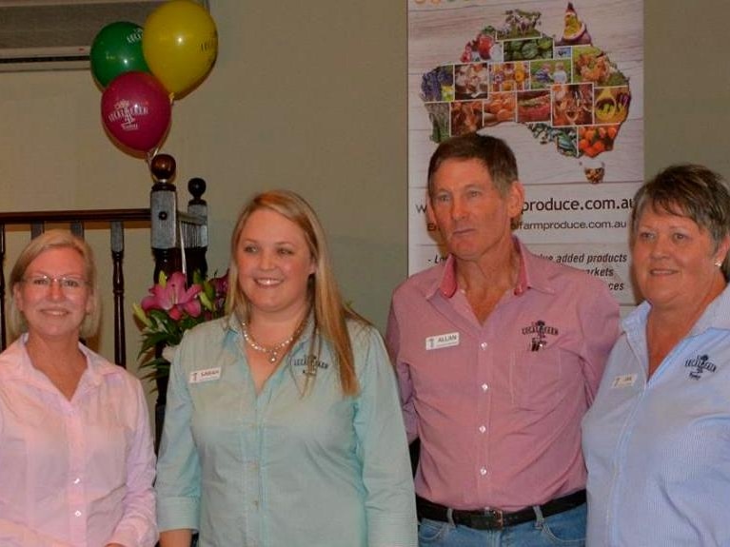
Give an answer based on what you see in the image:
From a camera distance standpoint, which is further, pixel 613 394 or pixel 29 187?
pixel 29 187

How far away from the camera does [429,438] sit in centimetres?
252

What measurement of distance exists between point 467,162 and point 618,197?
2.31 metres

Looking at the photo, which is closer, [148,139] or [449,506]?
[449,506]

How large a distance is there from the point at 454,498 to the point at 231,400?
0.62 metres

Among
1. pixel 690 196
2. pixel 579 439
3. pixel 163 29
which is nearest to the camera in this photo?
pixel 690 196

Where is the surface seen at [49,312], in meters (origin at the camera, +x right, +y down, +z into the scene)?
(-0.81, 0.10, 2.45)

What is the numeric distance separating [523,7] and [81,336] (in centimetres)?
292

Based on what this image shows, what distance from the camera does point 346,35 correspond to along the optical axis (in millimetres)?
4887

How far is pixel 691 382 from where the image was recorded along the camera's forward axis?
204cm

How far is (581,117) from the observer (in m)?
4.61

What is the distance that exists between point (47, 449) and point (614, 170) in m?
3.12

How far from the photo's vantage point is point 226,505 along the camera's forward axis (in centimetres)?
225

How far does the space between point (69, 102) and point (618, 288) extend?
298 centimetres

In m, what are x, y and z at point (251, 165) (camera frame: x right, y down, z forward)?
(-0.59, -0.56, 4.98)

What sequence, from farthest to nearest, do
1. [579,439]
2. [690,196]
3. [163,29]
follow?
[163,29], [579,439], [690,196]

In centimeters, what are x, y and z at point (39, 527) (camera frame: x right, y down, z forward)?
(-79, 62, 233)

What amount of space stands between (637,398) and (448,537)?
0.61 metres

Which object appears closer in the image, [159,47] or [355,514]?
[355,514]

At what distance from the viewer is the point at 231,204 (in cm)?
499

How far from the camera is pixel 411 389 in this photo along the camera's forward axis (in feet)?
8.78

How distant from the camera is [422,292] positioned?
266cm

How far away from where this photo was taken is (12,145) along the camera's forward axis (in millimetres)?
5078
